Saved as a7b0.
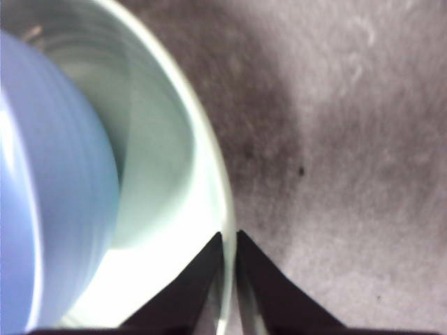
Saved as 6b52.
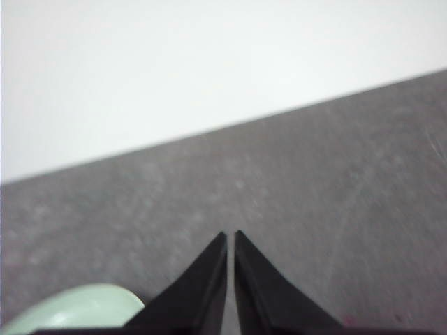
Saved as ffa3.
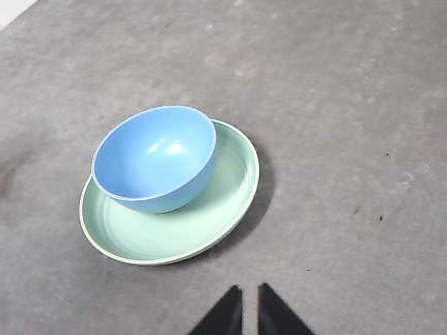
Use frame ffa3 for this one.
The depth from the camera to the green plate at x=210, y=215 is 19 in.
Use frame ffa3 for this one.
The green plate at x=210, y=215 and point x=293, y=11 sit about 15 in from each other.
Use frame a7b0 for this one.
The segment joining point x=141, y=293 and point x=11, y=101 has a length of 4 in.
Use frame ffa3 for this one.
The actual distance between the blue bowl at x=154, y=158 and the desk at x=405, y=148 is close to 11 in.
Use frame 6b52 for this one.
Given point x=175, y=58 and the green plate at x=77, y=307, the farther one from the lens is point x=175, y=58.
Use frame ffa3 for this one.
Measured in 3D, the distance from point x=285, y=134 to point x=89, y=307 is 11 in.
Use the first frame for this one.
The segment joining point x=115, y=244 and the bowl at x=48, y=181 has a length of 3 in.
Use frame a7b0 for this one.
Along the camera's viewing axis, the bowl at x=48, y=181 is 5 in out.
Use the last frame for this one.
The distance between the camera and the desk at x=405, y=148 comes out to 19 in.
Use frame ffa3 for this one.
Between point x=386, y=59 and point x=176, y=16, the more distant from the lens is point x=176, y=16.
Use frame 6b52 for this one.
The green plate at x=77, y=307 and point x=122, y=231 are 5 in apart.
